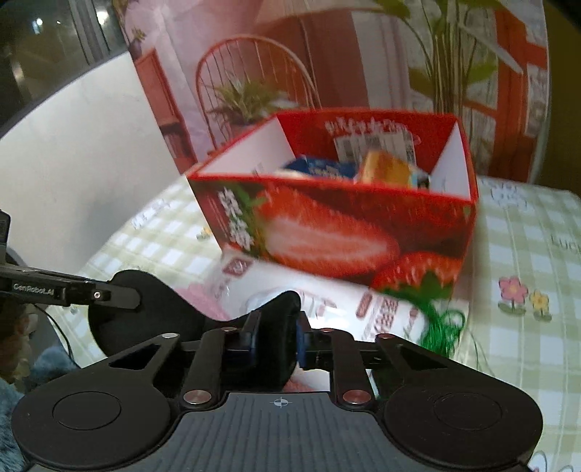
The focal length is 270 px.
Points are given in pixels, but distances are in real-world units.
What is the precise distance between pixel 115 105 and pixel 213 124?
597 millimetres

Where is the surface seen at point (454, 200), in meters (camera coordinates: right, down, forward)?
(0.130, -0.039, 0.167)

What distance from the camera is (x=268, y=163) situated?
435 mm

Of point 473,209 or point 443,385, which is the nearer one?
point 443,385

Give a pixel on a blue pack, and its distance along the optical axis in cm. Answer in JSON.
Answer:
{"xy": [320, 167], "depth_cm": 39.7}

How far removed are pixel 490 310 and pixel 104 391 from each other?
0.32 meters

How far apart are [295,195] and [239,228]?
110 mm

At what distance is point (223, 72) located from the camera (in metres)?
0.61

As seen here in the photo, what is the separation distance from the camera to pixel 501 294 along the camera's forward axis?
0.23 m

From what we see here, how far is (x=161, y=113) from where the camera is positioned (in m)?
0.90

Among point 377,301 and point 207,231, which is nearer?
point 377,301

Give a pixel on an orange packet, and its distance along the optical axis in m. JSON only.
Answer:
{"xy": [384, 168], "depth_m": 0.324}

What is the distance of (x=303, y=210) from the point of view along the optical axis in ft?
0.84

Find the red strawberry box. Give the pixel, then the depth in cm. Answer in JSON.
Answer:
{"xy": [341, 225], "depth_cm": 24.6}

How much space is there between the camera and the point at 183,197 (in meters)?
0.55

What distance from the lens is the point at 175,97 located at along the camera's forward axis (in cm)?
79.5

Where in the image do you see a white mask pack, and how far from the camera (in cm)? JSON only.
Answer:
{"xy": [337, 301], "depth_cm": 26.5}

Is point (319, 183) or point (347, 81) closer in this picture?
point (319, 183)

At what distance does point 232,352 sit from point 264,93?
67.8 centimetres

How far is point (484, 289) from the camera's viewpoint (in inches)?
9.52

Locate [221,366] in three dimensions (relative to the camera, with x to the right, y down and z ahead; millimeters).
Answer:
(-16, 32, 70)

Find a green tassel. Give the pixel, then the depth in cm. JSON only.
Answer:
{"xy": [441, 325], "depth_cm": 21.4}
